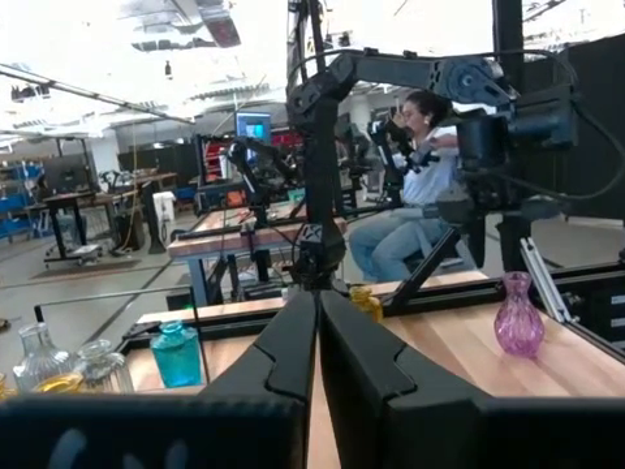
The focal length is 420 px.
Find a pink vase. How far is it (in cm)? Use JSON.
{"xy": [520, 327], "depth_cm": 56.2}
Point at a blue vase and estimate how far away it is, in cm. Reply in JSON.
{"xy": [176, 347], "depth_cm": 60.4}
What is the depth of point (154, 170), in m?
5.372
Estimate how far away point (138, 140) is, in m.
5.381
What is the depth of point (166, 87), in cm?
507.7
